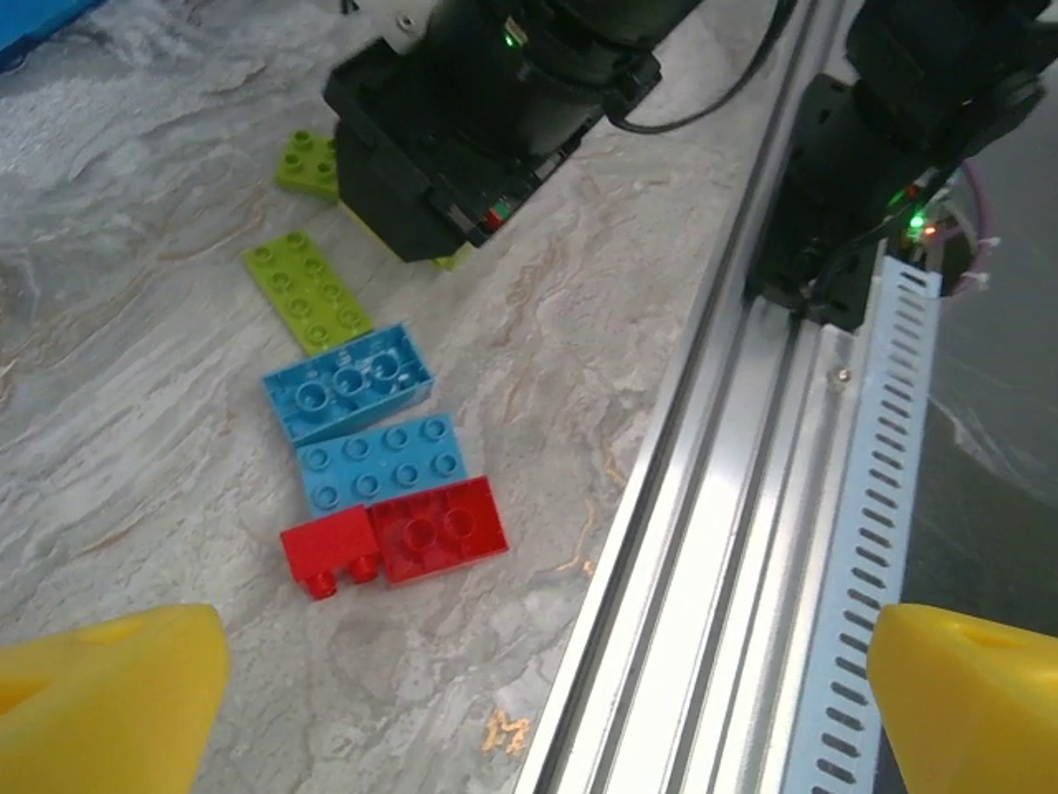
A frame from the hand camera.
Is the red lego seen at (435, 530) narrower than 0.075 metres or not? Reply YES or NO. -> YES
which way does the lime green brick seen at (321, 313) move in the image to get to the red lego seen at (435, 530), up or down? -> down
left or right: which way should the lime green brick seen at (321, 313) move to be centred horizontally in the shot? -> right
